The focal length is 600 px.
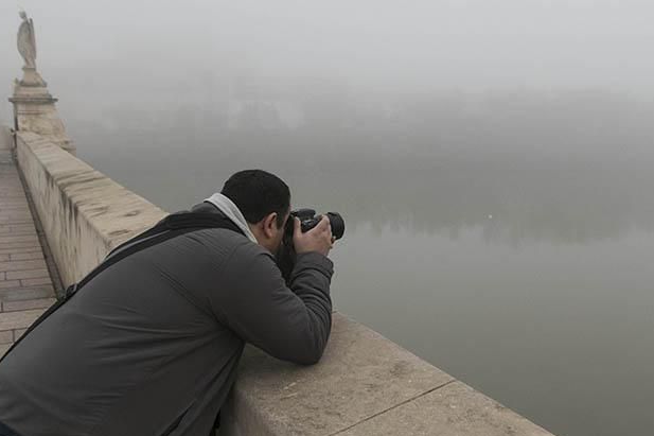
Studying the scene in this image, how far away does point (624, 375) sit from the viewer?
217ft

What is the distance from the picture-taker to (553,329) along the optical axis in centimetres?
7768

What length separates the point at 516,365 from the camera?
215 feet

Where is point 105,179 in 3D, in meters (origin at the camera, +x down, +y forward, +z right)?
(-0.32, 5.20, -1.83)

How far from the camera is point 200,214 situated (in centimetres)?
152

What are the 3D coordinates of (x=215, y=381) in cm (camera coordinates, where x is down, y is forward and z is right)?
(37, 141, -25)

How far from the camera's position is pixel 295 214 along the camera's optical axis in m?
1.96

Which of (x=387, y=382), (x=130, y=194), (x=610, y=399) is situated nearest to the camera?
(x=387, y=382)

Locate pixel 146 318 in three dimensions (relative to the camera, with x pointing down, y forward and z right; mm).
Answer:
(213, 1330, -379)

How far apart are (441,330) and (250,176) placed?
75906 mm

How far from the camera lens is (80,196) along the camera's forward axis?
433cm

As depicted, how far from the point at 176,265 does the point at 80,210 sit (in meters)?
2.69

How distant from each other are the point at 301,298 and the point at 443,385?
0.42m

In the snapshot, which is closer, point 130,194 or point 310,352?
point 310,352

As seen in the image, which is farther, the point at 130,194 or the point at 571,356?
the point at 571,356

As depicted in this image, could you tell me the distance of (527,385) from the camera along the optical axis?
2374 inches

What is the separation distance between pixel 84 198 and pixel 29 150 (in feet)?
26.8

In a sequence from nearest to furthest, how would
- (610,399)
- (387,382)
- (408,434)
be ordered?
(408,434) < (387,382) < (610,399)

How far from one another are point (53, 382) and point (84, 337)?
0.10 metres

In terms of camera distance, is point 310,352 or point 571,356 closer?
point 310,352

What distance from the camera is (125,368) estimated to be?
128 centimetres

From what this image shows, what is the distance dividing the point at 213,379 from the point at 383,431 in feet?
1.32

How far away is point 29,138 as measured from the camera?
49.0ft
